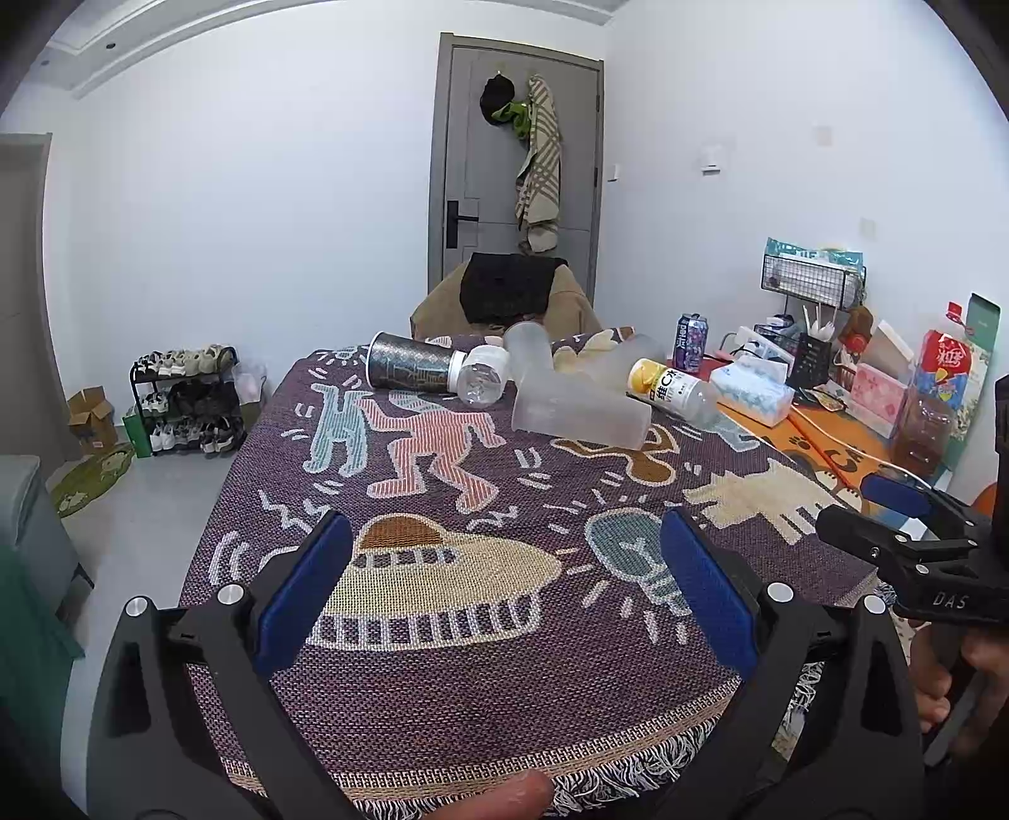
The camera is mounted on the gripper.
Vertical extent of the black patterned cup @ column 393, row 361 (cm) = 7.4
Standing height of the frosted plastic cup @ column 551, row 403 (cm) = 7.0
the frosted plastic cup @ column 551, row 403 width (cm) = 7.1
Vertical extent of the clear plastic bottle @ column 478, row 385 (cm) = 5.2
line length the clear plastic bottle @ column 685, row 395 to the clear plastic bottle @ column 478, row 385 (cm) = 28.4
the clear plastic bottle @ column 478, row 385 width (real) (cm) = 6.4
